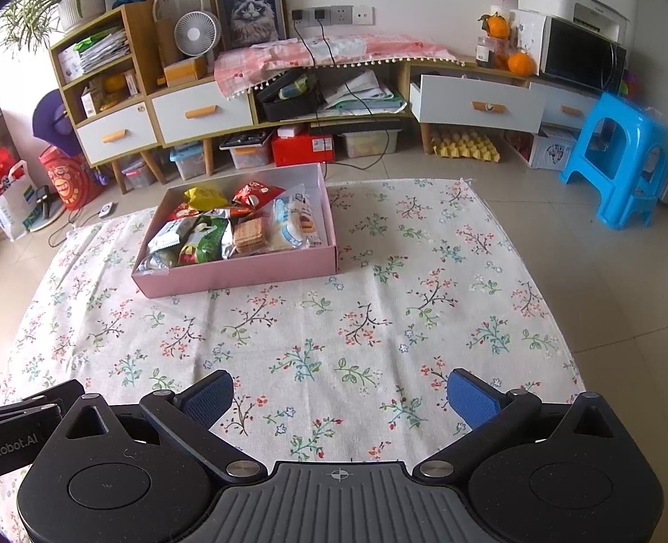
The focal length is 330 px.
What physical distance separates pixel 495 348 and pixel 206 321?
31.5 centimetres

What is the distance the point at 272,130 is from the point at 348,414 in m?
1.117

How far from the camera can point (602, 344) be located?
629 millimetres

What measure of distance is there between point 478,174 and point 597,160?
60.2 centimetres

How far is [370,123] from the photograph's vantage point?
1.111m

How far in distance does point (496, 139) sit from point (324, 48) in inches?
35.34

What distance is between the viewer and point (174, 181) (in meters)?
1.246

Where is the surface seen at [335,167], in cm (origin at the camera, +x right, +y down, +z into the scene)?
(0.4, -38.5, 118.5)

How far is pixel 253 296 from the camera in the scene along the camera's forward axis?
0.375 meters

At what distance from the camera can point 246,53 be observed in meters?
0.950

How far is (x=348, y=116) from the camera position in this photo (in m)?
1.056

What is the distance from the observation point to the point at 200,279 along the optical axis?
1.194 ft

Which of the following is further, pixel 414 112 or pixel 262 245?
pixel 414 112

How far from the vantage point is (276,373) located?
30.6 cm

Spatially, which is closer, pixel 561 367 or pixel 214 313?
pixel 561 367

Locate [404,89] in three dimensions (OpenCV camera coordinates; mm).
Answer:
(246, -653, 1031)

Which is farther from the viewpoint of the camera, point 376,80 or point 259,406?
point 376,80
